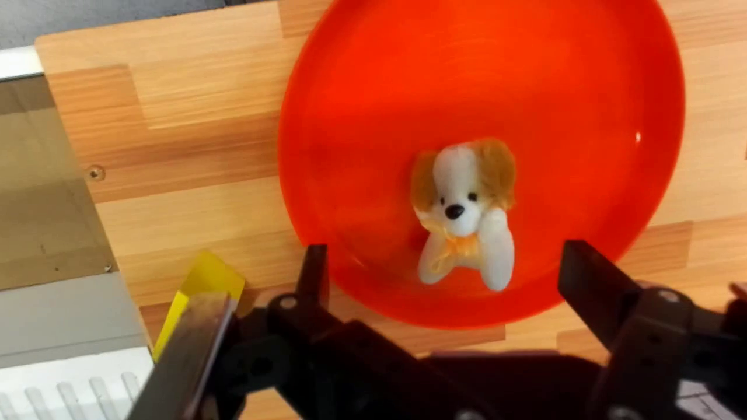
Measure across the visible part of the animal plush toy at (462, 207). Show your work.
Physical size ≈ 6.0 cm
Edges: (461, 266), (464, 143)
Size in the image = sqrt((464 - 461)^2 + (266 - 143)^2) = 123 px
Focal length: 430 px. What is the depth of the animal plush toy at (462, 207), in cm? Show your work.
Depth = focal length * physical size / size in the image = 430 * 6.0 / 123 = 21.0 cm
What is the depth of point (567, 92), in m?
0.205
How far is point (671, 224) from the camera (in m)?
0.232
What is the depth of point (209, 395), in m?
0.084
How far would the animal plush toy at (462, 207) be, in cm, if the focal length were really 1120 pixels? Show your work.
Depth = focal length * physical size / size in the image = 1120 * 6.0 / 123 = 54.6 cm
